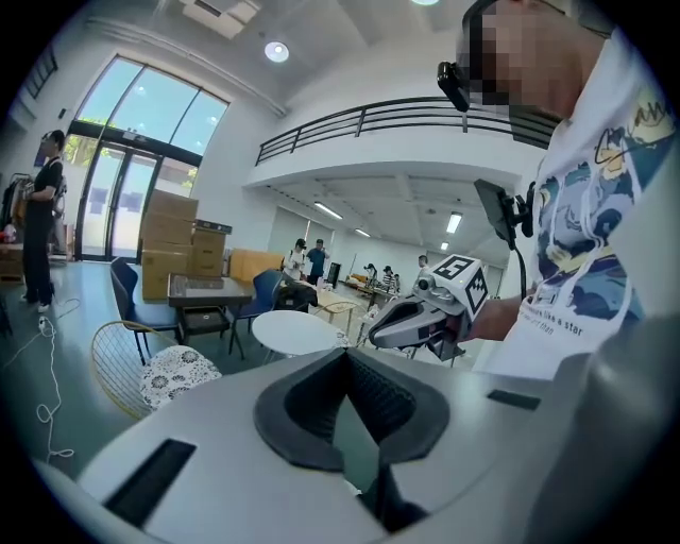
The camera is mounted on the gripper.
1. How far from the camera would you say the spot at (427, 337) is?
18.6 centimeters.
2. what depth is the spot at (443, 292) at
20.9 centimeters.
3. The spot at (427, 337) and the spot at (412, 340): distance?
2.0 centimeters.
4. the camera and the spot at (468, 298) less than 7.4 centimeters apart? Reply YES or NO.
NO.
